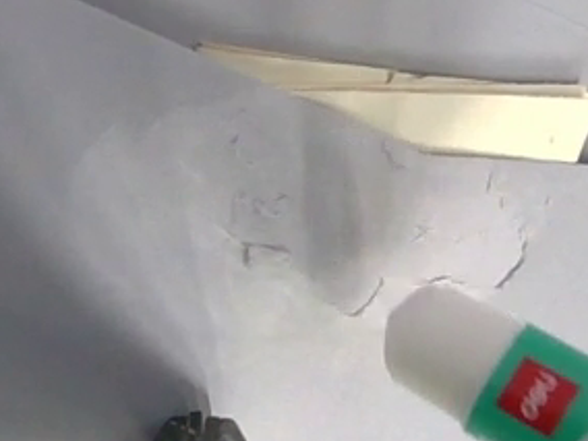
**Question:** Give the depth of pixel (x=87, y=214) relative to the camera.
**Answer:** about 12.1 centimetres

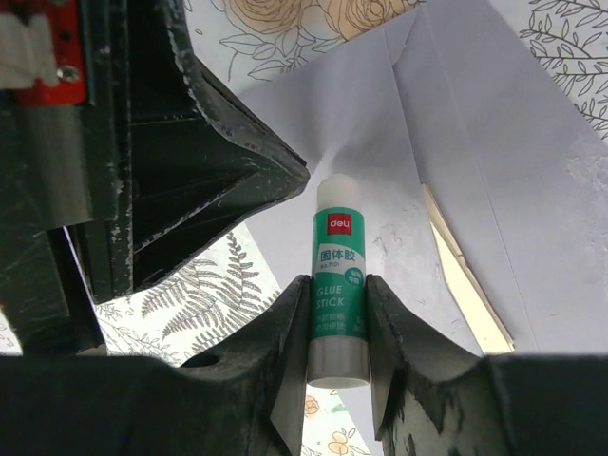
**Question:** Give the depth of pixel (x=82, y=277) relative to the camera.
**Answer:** about 10.2 centimetres

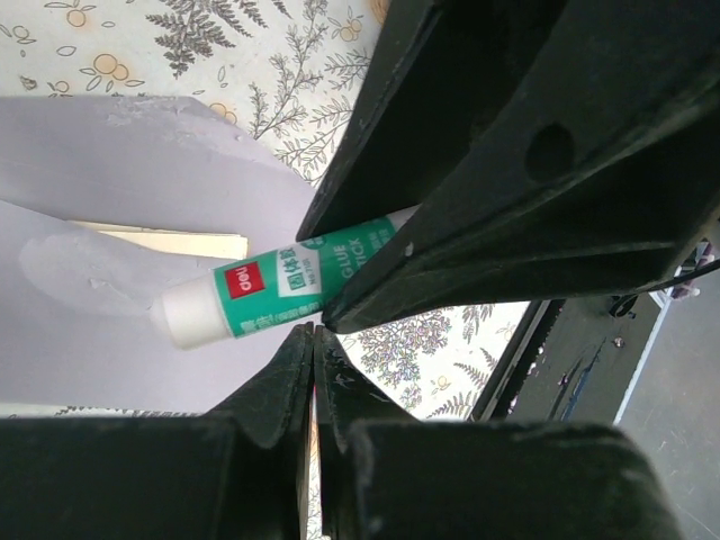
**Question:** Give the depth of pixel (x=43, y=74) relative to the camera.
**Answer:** about 21.9 centimetres

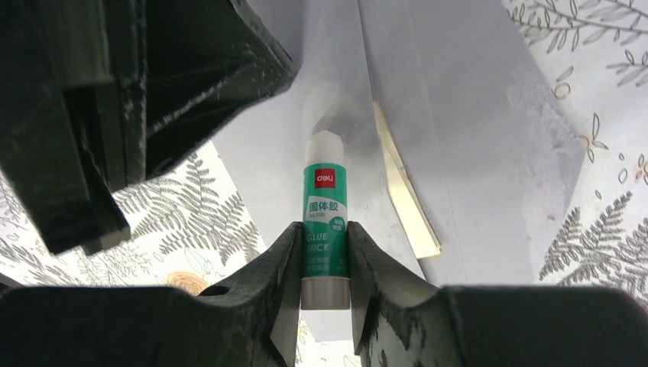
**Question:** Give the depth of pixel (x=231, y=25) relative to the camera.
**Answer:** about 9.3 centimetres

